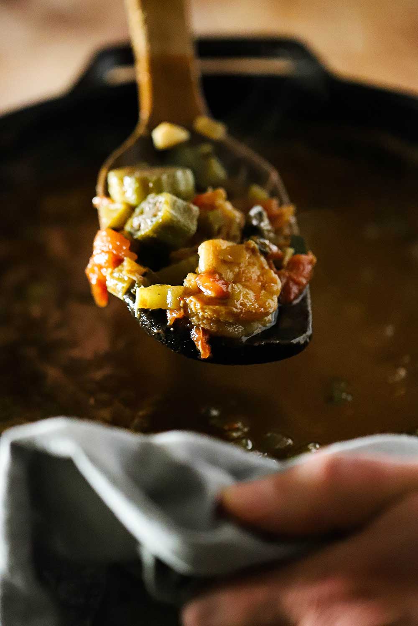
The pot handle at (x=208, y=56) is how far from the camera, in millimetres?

466 mm.

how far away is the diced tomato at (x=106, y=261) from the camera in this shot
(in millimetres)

305 mm.

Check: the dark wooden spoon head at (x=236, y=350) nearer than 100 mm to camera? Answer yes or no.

No.

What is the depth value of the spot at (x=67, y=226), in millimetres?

427 mm.

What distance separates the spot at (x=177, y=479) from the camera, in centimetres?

25.7 cm.

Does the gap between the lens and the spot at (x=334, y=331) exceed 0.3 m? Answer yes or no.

Yes.

